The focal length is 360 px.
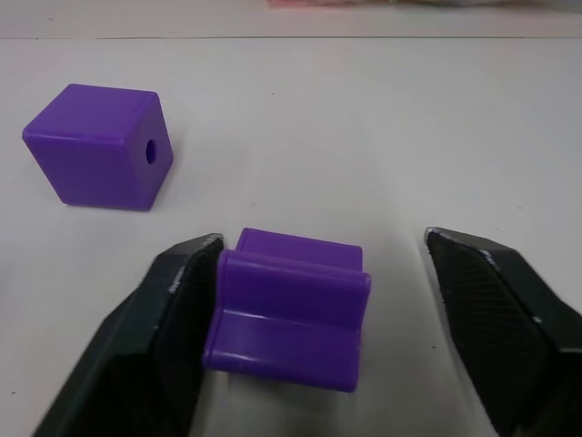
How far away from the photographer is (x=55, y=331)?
85mm

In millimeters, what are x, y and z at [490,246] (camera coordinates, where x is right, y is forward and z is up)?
(46, 82, -7)

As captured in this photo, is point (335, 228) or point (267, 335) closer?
point (267, 335)

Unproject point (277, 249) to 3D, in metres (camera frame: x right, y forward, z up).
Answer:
(-0.003, 0.087, -0.008)

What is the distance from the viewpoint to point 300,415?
0.248 feet

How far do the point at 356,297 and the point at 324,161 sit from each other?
0.225 feet

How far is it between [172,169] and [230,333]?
70mm

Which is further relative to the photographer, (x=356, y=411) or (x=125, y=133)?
(x=125, y=133)

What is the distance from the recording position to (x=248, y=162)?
128 mm

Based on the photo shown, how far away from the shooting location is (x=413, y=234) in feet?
0.353

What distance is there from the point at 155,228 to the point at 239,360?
0.053 metres

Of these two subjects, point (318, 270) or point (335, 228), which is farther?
point (335, 228)

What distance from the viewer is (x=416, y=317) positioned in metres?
0.090

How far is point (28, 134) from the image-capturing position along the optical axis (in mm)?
95

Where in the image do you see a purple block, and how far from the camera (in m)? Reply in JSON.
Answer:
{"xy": [291, 305], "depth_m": 0.074}

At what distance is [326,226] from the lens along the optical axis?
0.357ft

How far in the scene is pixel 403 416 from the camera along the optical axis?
0.247ft

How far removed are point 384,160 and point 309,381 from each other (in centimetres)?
8.8
